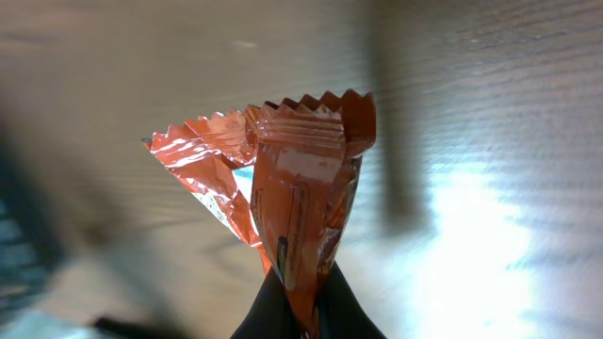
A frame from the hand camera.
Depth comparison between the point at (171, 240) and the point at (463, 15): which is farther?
Probably the point at (171, 240).
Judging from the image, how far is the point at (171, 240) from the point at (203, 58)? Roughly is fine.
Just about 8 inches.
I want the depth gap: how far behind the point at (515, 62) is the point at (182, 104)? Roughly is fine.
Depth difference is 4 inches.
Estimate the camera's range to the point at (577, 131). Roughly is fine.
Around 5 inches.
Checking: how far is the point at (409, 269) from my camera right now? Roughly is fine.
The point at (409, 269) sits about 8 inches away.
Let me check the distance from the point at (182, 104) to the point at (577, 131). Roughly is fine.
Around 9 inches.
